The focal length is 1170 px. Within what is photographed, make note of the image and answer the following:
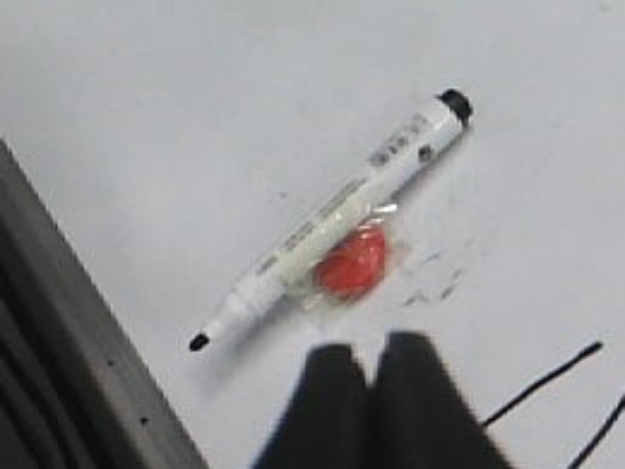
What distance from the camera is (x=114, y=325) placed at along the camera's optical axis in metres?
0.478

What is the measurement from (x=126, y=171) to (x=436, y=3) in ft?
0.510

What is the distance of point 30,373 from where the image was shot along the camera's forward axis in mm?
707

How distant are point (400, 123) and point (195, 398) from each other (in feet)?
0.411

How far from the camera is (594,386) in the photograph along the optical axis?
0.356 m

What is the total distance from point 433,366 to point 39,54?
514 millimetres

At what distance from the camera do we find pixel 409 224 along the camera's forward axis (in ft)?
1.378

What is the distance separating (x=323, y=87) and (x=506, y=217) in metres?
0.110

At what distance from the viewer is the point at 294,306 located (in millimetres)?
433

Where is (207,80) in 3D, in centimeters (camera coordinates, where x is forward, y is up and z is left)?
(51.1, 6.7, 4.6)

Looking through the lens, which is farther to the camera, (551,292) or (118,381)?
(118,381)

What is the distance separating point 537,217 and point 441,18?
103 millimetres

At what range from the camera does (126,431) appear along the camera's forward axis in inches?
17.39

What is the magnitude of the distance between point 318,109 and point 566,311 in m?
0.145

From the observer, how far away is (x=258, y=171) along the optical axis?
18.55 inches

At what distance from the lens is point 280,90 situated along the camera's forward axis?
1.591ft

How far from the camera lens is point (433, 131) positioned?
1.362 ft

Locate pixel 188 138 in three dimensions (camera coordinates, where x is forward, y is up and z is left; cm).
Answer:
(50.2, 4.1, 5.3)

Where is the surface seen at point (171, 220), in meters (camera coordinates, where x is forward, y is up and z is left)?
(0.486, 0.006, 0.057)
